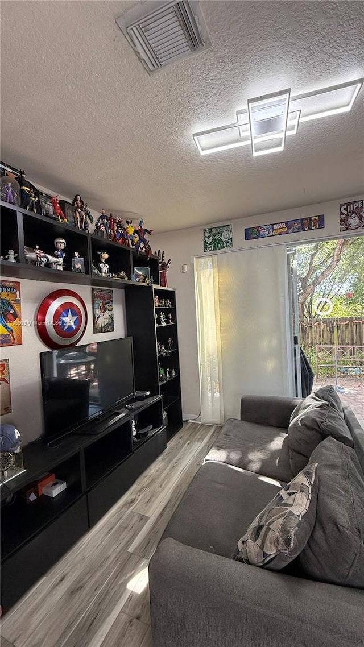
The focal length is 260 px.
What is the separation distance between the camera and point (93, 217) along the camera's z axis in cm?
254

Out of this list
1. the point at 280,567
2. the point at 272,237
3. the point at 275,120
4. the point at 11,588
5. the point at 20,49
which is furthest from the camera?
the point at 272,237

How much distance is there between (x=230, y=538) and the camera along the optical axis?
117 centimetres

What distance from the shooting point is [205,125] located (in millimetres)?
1533

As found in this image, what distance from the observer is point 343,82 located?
1.29 m

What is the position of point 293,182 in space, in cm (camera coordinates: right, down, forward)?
(96, -122, 225)

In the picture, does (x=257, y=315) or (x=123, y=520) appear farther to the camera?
(x=257, y=315)

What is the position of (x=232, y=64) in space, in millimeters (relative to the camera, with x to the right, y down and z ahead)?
(225, -1148, 1151)

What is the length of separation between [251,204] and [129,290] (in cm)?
155

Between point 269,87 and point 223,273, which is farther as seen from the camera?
point 223,273

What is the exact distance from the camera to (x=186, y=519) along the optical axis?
1.28m

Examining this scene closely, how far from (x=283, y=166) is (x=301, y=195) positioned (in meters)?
0.64

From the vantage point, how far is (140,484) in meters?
2.17

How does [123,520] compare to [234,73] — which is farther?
[123,520]

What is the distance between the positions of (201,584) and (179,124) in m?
2.07

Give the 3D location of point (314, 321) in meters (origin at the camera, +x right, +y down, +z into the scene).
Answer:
(2.13, -0.03, 4.17)

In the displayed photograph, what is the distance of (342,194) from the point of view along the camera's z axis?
2529 millimetres

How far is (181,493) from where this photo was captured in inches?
79.7

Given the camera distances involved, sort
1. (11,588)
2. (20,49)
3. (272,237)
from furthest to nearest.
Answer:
1. (272,237)
2. (11,588)
3. (20,49)

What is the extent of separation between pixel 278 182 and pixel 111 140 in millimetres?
1422

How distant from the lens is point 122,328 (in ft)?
9.28

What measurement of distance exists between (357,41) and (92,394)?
2443 mm

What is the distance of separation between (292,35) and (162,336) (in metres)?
2.70
